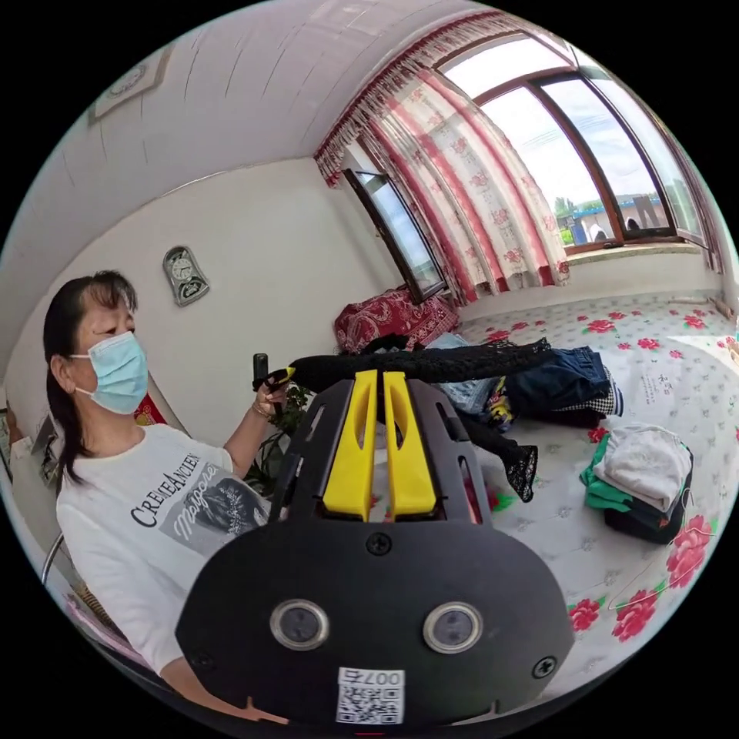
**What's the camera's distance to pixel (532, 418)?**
0.67 m.

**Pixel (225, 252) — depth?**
1.38 m.

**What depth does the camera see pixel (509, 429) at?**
0.70 m.

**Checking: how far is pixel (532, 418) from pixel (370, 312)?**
1.34 m.

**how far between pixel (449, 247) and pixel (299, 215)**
1.45 m.

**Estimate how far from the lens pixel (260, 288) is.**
1.55 m.

